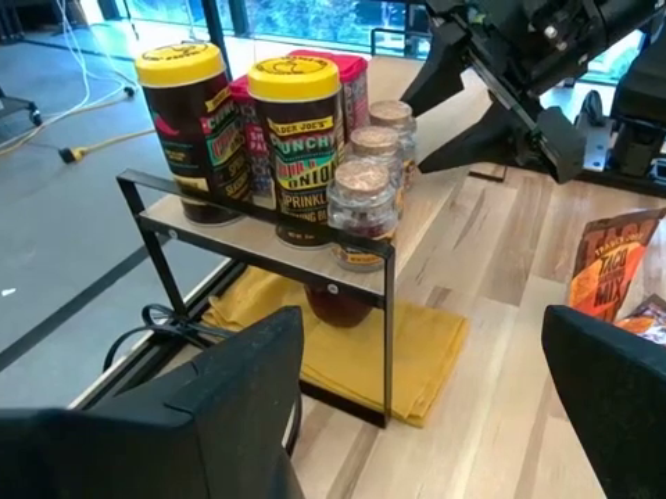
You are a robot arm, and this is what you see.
Prompt: From the camera's view, does putting your hand on the right side of the cork-topped jar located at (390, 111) and pushing move the cork-topped jar toward the orange foil packet located at (615, 240)?
Response: no

Prompt: If the cork-topped jar is handed over to where the brown packet located at (655, 320) sits, which way does it travel in the image, right or left?
Response: right

Prompt: With x growing to the right, is centre_x minus the orange foil packet located at (615, 240)'s x less than zero?
Response: yes

